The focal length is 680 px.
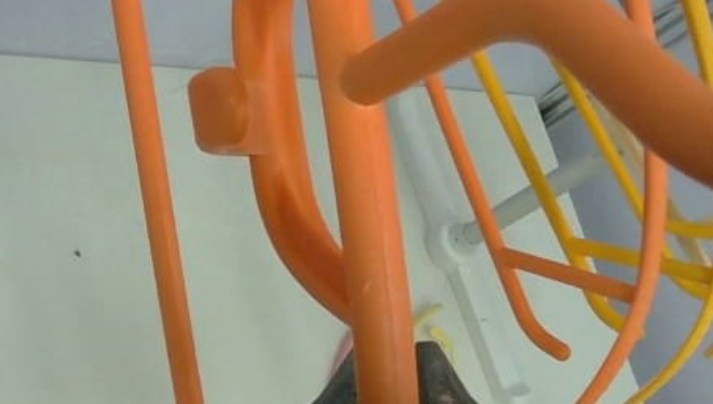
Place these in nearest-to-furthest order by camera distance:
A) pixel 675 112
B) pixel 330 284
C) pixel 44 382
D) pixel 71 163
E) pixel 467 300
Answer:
pixel 675 112 → pixel 330 284 → pixel 44 382 → pixel 71 163 → pixel 467 300

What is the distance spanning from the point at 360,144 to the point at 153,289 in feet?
1.646

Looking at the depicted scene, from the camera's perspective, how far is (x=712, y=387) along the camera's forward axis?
0.803 meters

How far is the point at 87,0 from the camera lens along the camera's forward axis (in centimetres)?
55.8

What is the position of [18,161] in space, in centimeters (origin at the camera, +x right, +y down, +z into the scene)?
(-26.1, -3.0, 55.0)

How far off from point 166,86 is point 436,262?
322mm

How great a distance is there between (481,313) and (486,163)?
0.696ft

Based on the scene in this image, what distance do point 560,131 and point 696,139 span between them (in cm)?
95.4

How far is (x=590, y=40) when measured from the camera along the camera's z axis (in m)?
0.071

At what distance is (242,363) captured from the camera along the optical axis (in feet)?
1.886

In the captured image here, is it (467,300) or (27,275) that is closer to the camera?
(27,275)

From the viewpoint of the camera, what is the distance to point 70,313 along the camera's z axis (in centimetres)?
52.2

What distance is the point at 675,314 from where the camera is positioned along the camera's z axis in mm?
841

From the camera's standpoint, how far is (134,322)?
1.784 feet

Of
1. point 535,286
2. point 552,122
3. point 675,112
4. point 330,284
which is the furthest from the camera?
point 552,122

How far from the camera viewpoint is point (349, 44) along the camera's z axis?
0.307ft

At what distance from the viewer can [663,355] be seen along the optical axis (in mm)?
855

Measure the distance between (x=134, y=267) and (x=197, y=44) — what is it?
0.215 meters

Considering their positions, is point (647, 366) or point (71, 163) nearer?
point (71, 163)

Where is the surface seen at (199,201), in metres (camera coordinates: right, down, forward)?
(-0.138, 0.001, 0.618)

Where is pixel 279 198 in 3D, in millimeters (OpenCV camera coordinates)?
(-13, 0, 119)

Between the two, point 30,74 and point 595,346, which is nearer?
point 30,74

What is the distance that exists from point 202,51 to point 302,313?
0.847 feet
